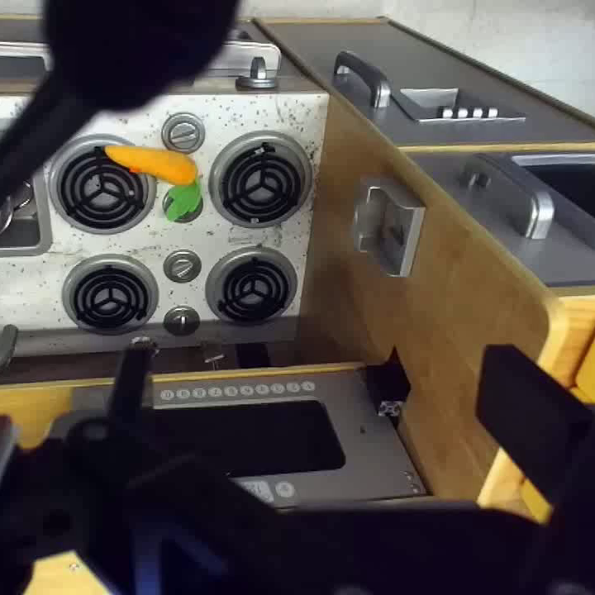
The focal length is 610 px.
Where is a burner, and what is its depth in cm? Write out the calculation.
Position in the image: (259, 174)
Endpoints: (211, 179), (307, 179)
Size in pixels = 307 - 211 = 96 px
Physical size: about 12.2 cm
Distance from the camera = focal length * physical size / size in pixels = 610 * 12.2 / 96 = 77.5 cm
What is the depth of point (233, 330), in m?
0.900
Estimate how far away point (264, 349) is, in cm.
91.2
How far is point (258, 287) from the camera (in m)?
0.861
